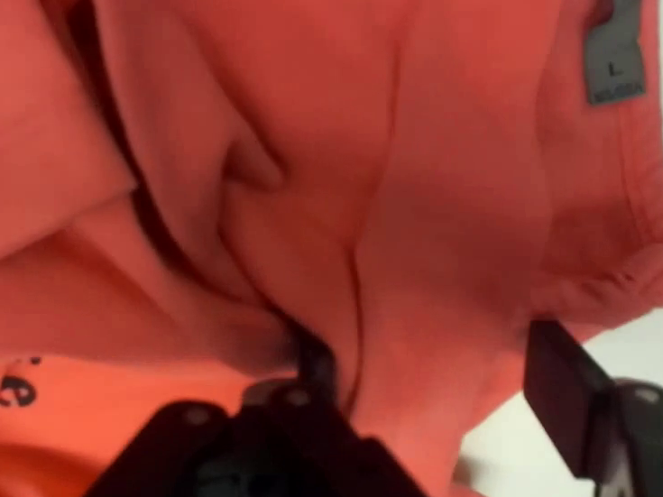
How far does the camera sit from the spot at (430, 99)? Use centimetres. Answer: 15 centimetres.
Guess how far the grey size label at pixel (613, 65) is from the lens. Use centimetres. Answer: 15 centimetres, roughly.
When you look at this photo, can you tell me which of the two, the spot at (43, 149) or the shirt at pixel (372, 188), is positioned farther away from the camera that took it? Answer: The shirt at pixel (372, 188) is further.
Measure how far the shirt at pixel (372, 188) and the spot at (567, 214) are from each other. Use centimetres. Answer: approx 5 centimetres
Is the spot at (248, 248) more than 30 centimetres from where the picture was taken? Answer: no
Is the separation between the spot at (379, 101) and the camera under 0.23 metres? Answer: yes
